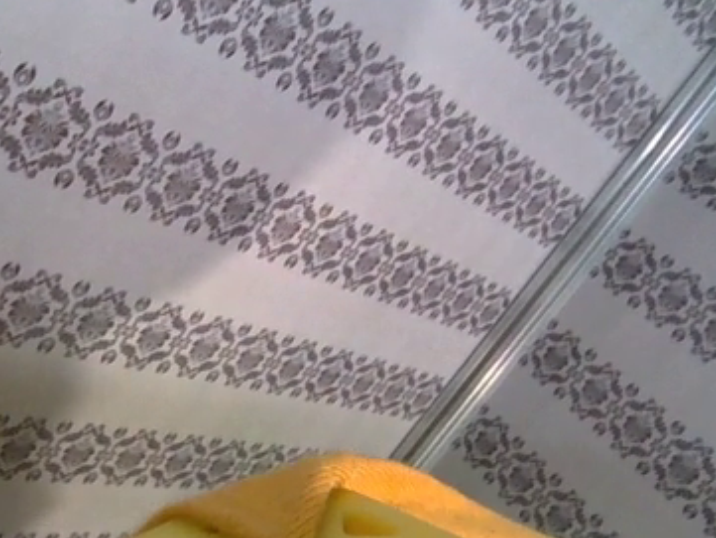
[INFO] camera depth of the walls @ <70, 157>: 51.3 cm
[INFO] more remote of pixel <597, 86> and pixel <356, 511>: Pixel <597, 86>
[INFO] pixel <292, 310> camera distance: 74.1 cm
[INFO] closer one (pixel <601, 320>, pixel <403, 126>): Pixel <403, 126>
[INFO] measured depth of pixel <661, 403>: 86.3 cm
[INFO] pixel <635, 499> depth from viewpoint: 86.0 cm
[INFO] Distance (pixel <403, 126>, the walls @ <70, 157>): 29.6 cm
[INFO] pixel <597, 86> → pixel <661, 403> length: 34.3 cm
